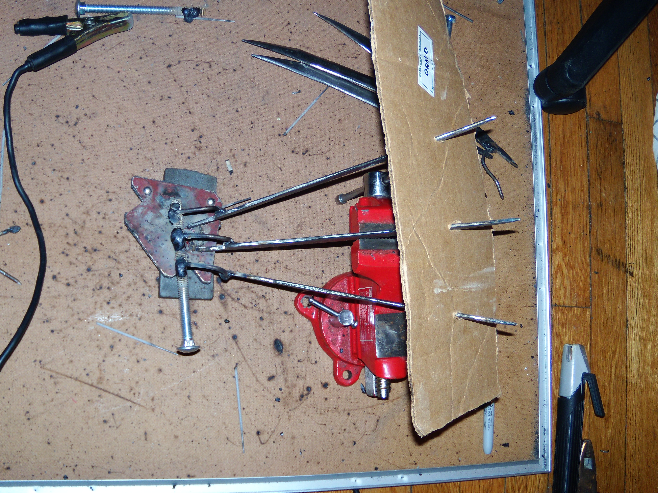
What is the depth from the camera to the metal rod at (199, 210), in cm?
60.0
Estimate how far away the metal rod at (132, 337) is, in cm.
61.9
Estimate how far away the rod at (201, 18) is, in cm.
67.0
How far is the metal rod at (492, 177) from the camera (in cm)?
74.2
